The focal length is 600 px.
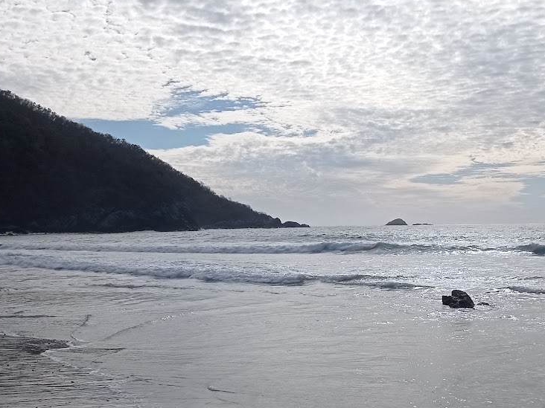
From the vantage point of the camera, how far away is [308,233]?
77.7 metres

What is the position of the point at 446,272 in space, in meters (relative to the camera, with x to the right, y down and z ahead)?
(6.83, 2.68, 22.86)

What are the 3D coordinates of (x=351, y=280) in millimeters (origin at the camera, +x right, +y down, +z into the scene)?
(2809, 2660, 20702)

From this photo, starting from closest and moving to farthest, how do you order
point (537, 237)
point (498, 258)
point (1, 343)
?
point (1, 343) → point (498, 258) → point (537, 237)

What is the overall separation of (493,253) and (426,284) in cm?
1713

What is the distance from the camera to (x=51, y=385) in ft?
25.0

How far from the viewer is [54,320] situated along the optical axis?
528 inches

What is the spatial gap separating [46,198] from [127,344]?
7714cm

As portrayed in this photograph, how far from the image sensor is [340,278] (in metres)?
21.2

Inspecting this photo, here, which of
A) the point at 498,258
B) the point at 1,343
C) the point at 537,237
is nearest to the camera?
the point at 1,343

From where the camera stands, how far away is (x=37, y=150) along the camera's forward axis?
84134 millimetres

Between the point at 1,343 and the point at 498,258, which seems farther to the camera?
the point at 498,258

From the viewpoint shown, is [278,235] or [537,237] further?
[278,235]

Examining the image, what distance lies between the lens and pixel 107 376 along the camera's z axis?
8103mm

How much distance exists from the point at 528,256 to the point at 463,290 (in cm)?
1612

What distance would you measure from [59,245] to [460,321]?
3926cm

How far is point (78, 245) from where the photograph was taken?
4635cm

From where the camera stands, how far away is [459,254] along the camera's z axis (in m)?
33.4

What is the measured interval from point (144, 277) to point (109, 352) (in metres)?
14.5

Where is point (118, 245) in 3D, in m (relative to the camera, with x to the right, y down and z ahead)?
(-11.22, 3.10, 46.67)

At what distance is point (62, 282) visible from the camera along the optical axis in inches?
871

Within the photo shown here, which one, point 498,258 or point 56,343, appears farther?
point 498,258

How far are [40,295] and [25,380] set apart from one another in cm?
1096
